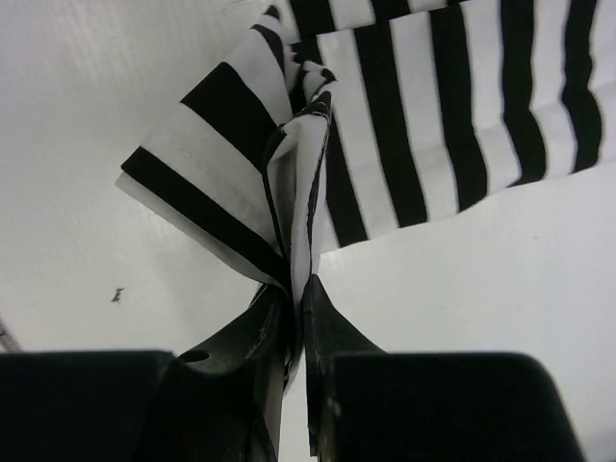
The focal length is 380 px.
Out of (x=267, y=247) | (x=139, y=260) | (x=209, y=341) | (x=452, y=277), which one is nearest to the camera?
(x=209, y=341)

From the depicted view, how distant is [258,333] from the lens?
0.287ft

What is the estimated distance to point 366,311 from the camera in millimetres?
278

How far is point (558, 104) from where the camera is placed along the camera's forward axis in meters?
0.231

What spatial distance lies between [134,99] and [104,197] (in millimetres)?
58

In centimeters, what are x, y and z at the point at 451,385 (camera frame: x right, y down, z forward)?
(1.2, 1.3, 3.2)

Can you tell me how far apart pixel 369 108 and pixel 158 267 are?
6.26 inches

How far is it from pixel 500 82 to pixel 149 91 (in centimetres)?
19.7

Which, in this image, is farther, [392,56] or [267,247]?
[392,56]

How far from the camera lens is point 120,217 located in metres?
0.221

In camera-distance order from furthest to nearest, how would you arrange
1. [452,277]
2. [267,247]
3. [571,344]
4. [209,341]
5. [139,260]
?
[571,344] → [452,277] → [139,260] → [267,247] → [209,341]

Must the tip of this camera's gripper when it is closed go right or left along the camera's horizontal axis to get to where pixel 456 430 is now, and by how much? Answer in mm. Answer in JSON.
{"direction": "right", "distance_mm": 17}

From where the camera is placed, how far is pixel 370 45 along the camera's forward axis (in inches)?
7.85

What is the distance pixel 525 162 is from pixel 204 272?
0.213 meters

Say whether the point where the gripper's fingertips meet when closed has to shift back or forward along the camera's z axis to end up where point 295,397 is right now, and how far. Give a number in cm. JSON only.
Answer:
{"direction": "back", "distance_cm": 10.2}

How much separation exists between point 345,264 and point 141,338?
0.147 meters

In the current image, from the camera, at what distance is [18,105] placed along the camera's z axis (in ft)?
0.623

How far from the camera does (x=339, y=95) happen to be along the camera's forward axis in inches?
8.10

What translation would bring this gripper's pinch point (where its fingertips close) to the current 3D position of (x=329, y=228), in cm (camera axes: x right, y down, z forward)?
(1.7, -2.2, 8.4)

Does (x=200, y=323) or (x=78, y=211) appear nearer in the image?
(x=78, y=211)

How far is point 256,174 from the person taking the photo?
5.59 inches

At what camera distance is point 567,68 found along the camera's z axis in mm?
223

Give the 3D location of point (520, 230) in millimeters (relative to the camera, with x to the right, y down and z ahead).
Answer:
(151, -2, 271)

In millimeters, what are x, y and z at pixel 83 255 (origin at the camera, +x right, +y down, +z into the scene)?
(-136, 13, 227)

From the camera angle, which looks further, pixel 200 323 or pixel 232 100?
pixel 200 323

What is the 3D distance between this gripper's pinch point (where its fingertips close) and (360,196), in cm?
9.9

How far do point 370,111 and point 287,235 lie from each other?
0.112m
